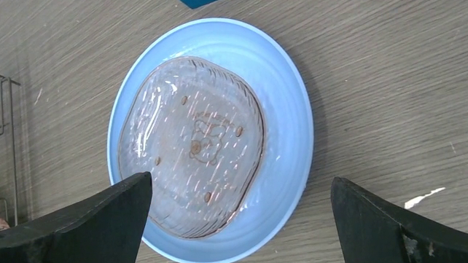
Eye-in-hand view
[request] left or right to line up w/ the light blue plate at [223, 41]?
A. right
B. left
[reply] B
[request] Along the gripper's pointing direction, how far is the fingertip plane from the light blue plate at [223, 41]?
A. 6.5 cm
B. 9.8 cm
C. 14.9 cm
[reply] C
